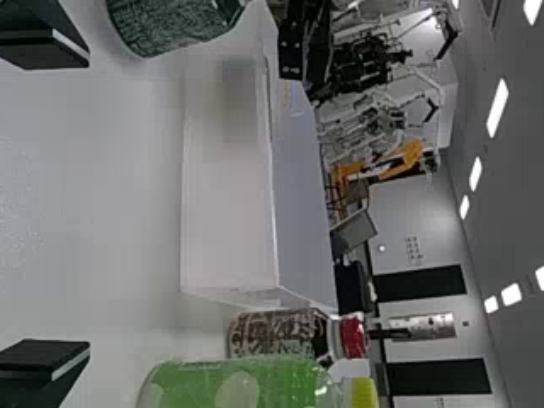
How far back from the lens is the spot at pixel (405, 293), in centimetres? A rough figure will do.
738 cm.
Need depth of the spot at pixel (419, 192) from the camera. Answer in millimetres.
7208 mm.
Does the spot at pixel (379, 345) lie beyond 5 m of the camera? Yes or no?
Yes.
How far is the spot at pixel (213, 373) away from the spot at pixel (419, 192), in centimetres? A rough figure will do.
755 cm.
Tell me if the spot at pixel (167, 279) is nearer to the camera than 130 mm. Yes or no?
No.
